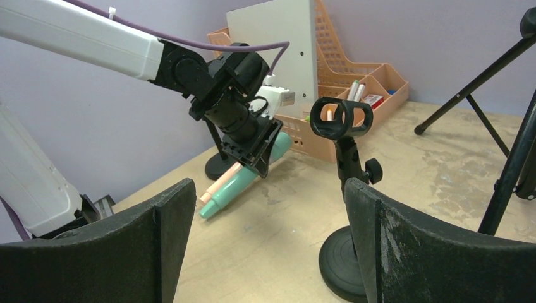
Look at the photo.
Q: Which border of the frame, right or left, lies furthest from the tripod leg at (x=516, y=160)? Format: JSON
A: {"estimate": "left"}
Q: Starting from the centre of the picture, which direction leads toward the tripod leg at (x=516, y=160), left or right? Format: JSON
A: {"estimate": "right"}
